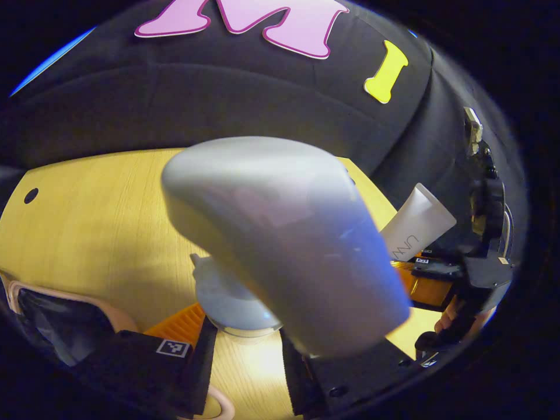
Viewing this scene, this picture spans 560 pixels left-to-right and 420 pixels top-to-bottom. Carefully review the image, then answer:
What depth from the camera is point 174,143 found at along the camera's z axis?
0.340 meters

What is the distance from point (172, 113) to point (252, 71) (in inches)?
6.94

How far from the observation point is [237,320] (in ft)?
0.214

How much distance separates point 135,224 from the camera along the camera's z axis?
22.6cm

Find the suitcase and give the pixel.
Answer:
(52, 312)

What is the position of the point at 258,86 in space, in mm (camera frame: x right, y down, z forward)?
(-30, -271, 289)

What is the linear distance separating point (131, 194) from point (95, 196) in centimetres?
8.3

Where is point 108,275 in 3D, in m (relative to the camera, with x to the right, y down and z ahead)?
(-0.226, 0.101, 0.158)

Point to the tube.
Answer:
(416, 224)

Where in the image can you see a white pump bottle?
(284, 245)

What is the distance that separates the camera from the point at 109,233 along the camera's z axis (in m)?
0.197

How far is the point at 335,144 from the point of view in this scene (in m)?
0.536

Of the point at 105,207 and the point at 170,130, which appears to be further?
the point at 170,130

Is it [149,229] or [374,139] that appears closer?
[149,229]

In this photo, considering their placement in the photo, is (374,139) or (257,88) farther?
(374,139)

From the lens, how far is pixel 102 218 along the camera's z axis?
8.01 inches

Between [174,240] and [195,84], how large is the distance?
0.302 metres

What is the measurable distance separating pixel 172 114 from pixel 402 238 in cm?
41.4

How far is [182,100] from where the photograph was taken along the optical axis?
0.826 ft

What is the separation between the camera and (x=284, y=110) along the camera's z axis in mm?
367
